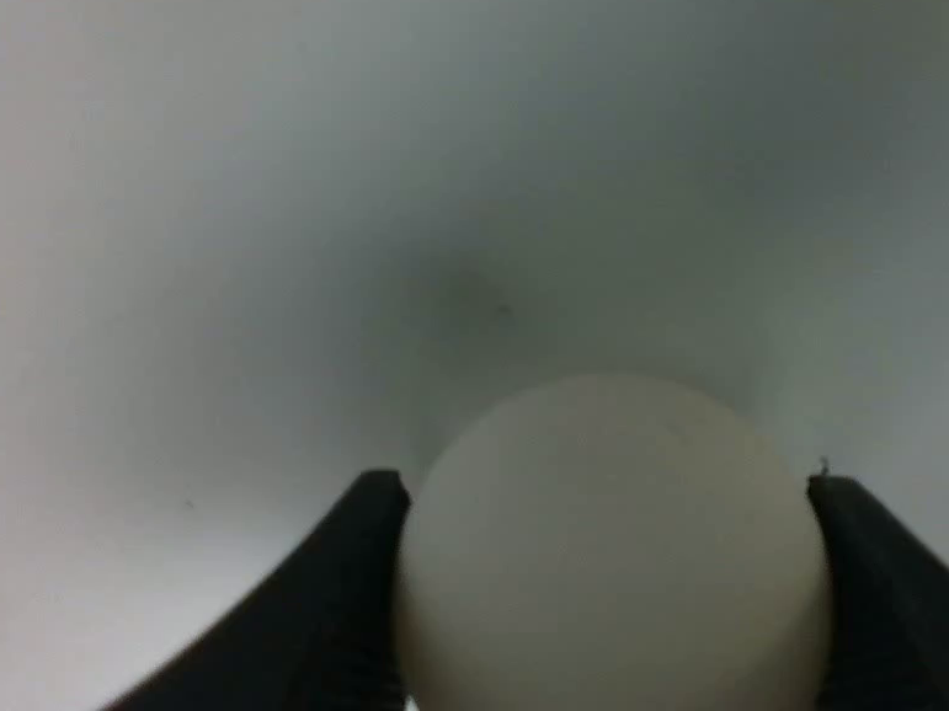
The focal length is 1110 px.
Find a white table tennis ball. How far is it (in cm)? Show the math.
Location: (612, 567)
Opposite edges: (401, 543), (821, 543)
Apparent span = 821 - 401 = 420 px
Physical span ≈ 3.8 cm
Depth = focal length * physical span / apparent span = 1110 * 3.8 / 420 = 10.0 cm
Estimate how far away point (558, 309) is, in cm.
13.3
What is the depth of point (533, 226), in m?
0.132
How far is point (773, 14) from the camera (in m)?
0.131
